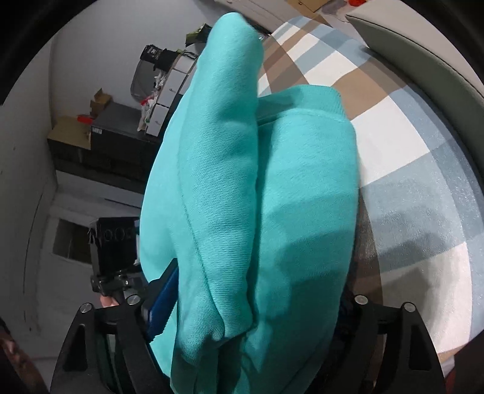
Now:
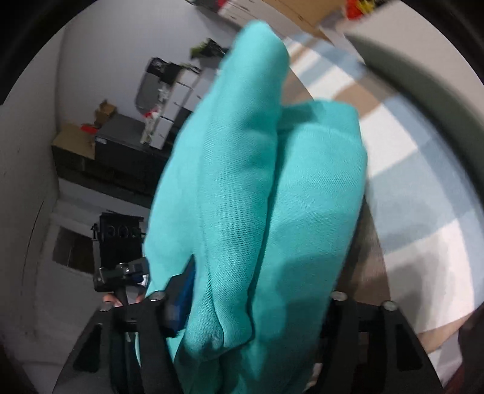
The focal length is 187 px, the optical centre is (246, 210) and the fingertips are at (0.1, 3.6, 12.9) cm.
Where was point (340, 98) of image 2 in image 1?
[339, 87]
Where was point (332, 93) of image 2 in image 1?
[331, 79]
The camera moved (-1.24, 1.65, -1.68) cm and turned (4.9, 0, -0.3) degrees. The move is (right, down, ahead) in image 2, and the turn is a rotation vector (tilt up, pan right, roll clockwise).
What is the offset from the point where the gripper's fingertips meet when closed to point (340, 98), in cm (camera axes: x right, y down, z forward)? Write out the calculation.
In image 1: (339, 87)
Lens distortion: too large to triangulate
Estimated depth ≈ 16.2 cm
Right of the camera ≈ 10.5 cm
Down from the camera ≈ -12.4 cm
From the fingertips = (right, down, depth) − fingertips = (10.5, -12.4, 16.2) − (0.1, 3.6, 12.9) = (10.4, -16.0, 3.3) cm
Would closing now pinch that exact spot? no
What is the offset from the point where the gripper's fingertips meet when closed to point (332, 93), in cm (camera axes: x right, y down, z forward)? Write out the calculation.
In image 1: (331, 79)
Lens distortion: too large to triangulate
Estimated depth ≈ 17.3 cm
Right of the camera ≈ 10.2 cm
Down from the camera ≈ -13.8 cm
From the fingertips = (right, down, depth) − fingertips = (10.2, -13.8, 17.3) − (0.1, 3.6, 12.9) = (10.1, -17.4, 4.4) cm
Would closing now pinch that exact spot? no
